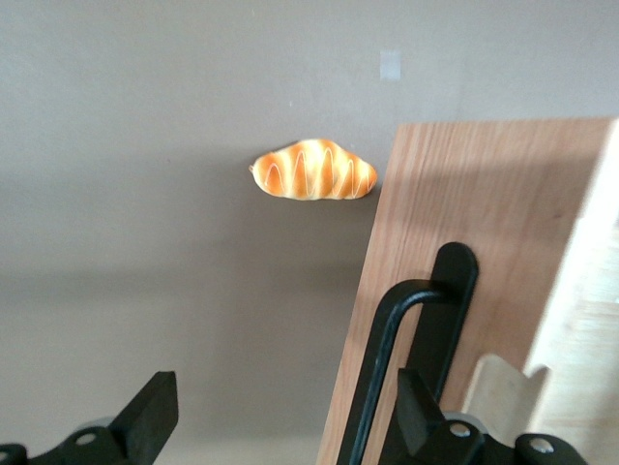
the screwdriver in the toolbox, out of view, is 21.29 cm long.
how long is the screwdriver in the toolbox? 21.29 cm
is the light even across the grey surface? no, there are soft shadows across parts of it.
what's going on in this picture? a toy-looking bread roll sits on a plain grey surface beside a wooden object with a black handle, with black gripper fingers at the bottom edge.
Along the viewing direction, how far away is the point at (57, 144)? 33.8 cm
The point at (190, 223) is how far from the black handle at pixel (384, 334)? 27.7 cm
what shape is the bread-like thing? a plump, tapered oval
